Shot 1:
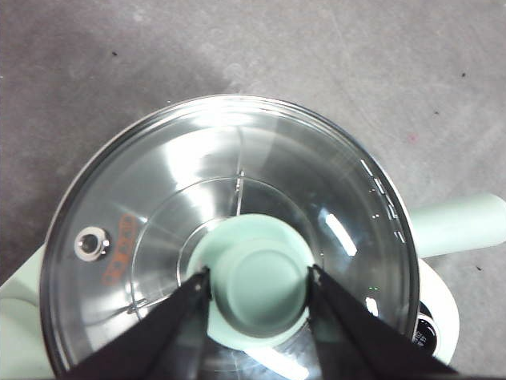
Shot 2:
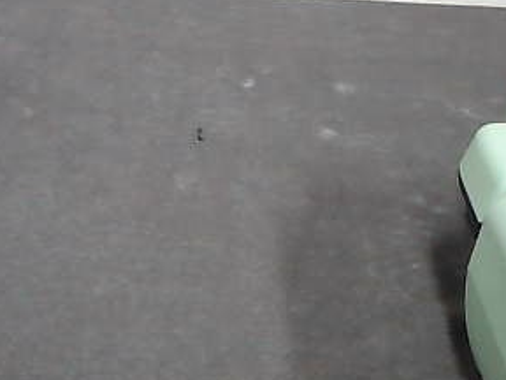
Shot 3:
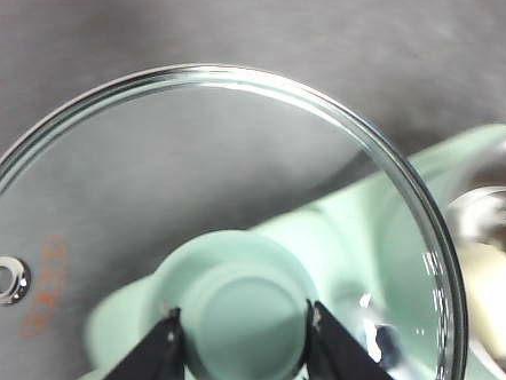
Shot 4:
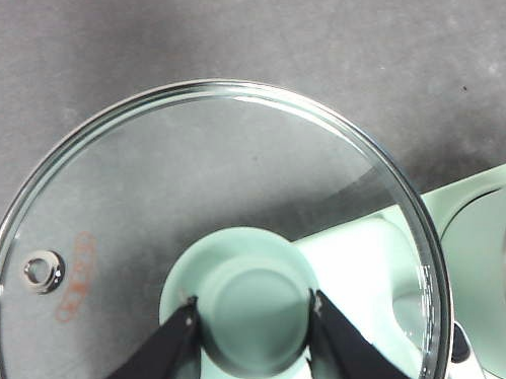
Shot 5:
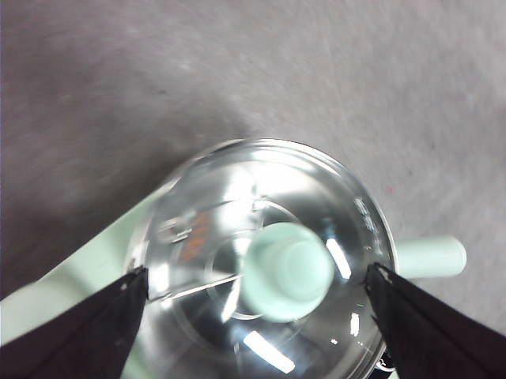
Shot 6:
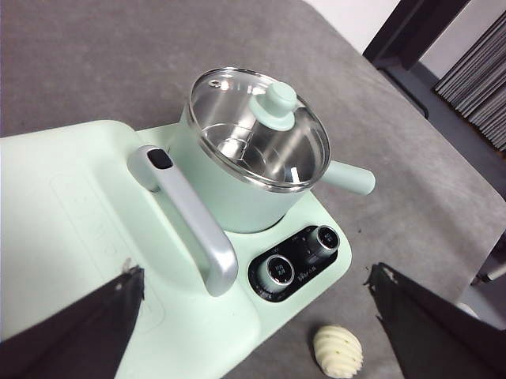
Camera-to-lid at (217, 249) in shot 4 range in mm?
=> Roughly 125 millimeters.
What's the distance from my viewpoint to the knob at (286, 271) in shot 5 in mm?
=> Roughly 165 millimeters.
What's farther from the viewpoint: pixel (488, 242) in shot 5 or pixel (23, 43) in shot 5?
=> Pixel (488, 242) in shot 5.
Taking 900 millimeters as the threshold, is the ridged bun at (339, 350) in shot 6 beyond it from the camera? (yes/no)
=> No.
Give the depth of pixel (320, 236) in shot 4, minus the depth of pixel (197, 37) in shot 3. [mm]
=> -108 millimeters.
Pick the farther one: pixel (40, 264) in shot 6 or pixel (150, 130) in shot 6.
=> Pixel (150, 130) in shot 6.
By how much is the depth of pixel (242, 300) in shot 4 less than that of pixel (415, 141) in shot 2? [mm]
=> 355 millimeters.
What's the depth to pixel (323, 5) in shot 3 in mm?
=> Roughly 455 millimeters.
